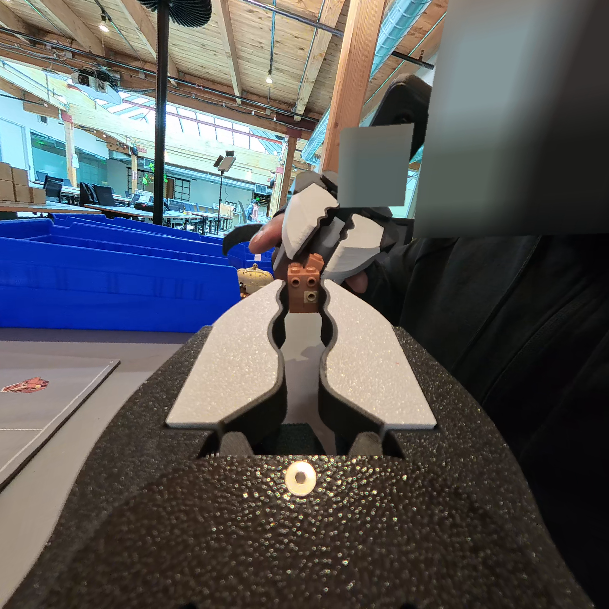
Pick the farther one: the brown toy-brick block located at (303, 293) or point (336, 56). point (336, 56)
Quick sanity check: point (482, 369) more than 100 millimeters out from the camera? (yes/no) yes
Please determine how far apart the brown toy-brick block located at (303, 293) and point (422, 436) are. about 87 millimeters
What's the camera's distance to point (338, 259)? about 142 millimeters
